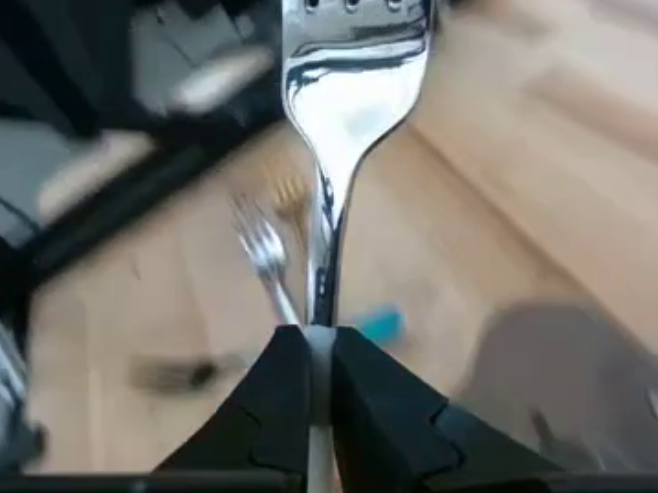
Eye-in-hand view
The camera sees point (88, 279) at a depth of 0.482 m.
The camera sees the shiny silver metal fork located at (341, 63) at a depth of 0.108 m.
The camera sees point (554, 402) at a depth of 0.258 m.
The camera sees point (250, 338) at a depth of 0.356 m.
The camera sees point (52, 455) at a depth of 0.367 m.
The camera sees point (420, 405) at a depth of 0.076 m.
